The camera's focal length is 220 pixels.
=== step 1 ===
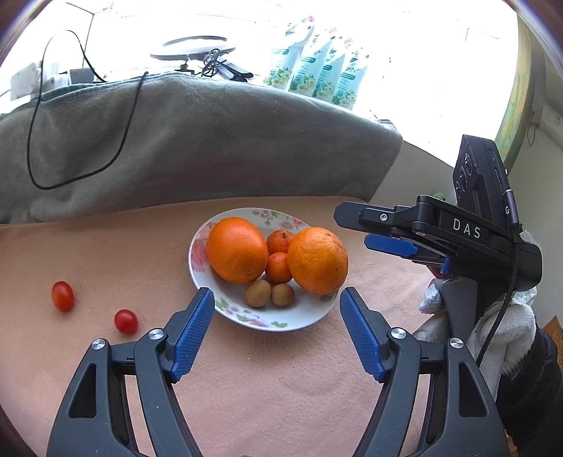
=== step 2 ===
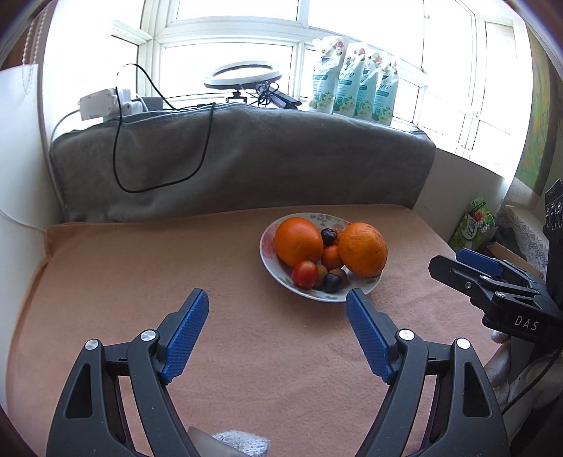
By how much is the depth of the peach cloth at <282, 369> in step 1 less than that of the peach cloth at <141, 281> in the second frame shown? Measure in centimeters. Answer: 7.6 centimeters
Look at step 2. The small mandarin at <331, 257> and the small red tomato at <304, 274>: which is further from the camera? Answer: the small mandarin
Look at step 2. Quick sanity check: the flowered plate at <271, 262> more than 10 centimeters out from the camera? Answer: yes
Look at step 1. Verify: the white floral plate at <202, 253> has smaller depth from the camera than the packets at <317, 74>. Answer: yes
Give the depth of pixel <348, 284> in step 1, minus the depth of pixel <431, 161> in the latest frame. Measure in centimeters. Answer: -11.8 centimeters
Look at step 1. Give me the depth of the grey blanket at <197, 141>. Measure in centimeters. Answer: 23.3 centimeters
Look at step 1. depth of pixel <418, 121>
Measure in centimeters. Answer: 131.4 centimeters
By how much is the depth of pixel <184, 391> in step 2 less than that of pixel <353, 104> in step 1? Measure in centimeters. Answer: 31.4 centimeters
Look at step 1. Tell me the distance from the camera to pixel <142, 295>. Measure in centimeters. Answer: 19.2 centimeters
